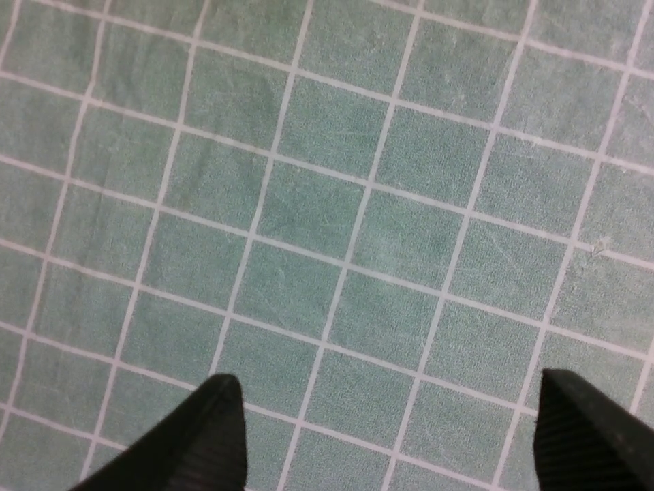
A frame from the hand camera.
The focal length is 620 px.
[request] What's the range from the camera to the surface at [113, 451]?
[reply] 12.6 inches
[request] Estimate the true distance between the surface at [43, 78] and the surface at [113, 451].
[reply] 7.5 inches
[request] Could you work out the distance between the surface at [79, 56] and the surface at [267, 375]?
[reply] 7.2 inches
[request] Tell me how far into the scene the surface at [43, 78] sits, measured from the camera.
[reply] 12.6 inches
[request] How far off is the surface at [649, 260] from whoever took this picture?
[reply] 10.8 inches
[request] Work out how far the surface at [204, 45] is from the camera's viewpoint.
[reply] 12.0 inches
